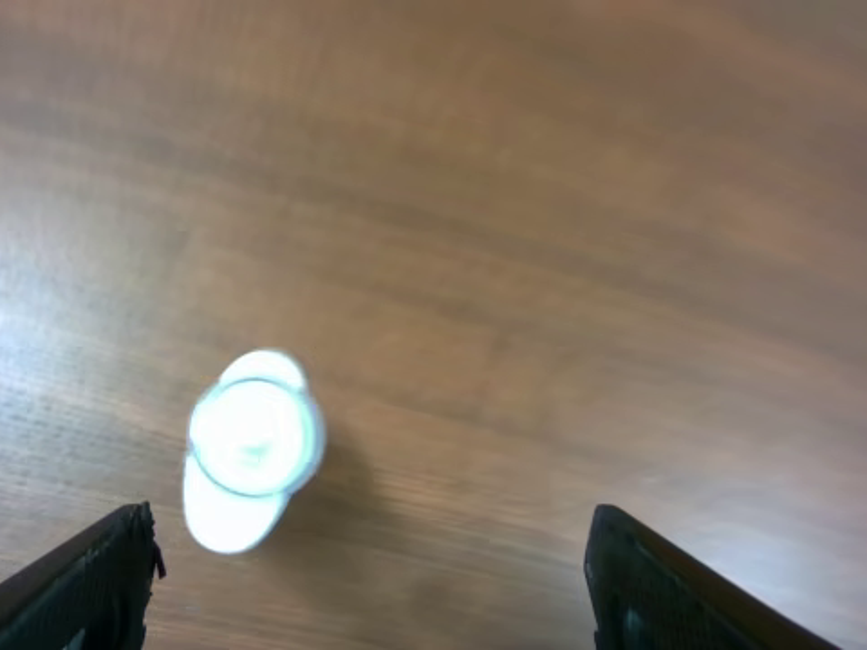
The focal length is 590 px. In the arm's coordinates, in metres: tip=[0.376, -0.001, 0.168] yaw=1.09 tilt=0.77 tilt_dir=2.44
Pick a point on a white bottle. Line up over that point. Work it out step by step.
White bottle: pixel (255, 450)
Going straight down, the gripper lands at: (288, 513)
Offset right in the image ~ -0.018 m
Offset up in the image ~ 0.018 m
Image right, in the arm's axes = (cos(yaw), sin(yaw)) = (cos(1.09), sin(1.09)) = (0.462, 0.887)
Image up, in the arm's axes = (-sin(yaw), cos(yaw)) = (-0.887, 0.462)
Move = offset right * image right + offset up * image up = -0.018 * (0.462, 0.887) + 0.018 * (-0.887, 0.462) = (-0.024, -0.008) m
Target = tip + move = (0.376, -0.001) + (-0.024, -0.008) = (0.352, -0.009) m
Length of the move = sqrt((-0.024)**2 + (-0.008)**2) = 0.025 m
Lined up before the move (within 0.02 m)? 0.025 >= 0.02, so no
